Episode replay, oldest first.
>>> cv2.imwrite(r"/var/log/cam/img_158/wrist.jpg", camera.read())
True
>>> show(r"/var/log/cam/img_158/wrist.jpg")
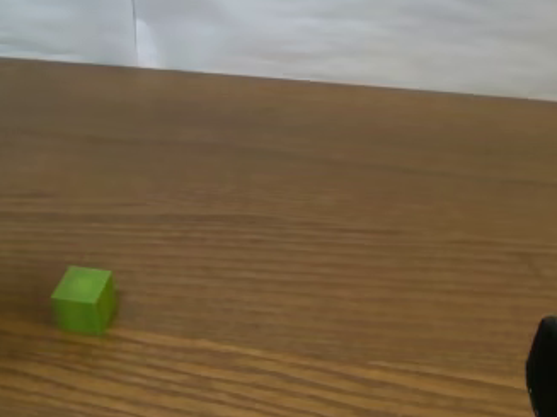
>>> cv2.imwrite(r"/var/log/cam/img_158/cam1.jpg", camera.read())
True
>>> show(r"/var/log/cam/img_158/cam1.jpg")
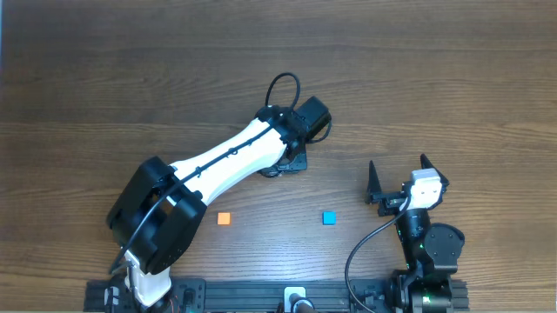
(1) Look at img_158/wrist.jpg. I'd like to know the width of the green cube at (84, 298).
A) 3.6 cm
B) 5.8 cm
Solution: A)
